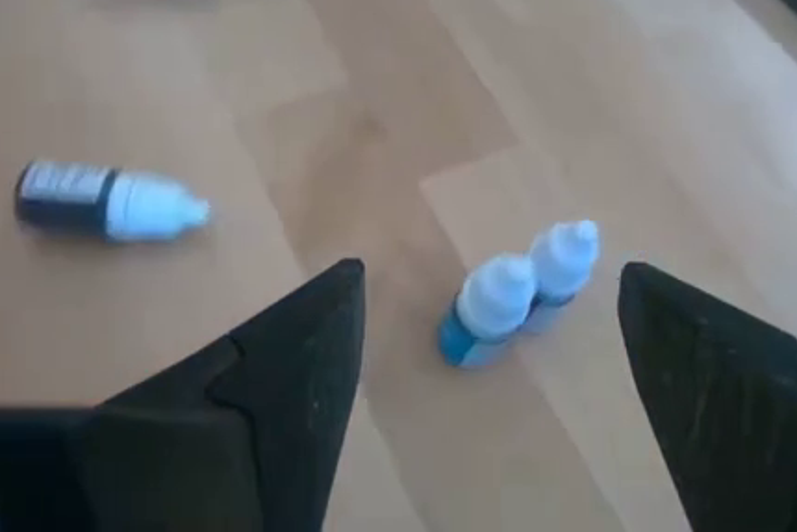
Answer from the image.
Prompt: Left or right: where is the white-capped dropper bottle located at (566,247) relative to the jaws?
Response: I'd say right.

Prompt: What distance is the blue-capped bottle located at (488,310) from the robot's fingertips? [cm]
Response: About 4.9 centimetres straight-line.

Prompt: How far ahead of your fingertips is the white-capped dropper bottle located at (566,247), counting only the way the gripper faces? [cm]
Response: 5.6 centimetres from the fingertips.

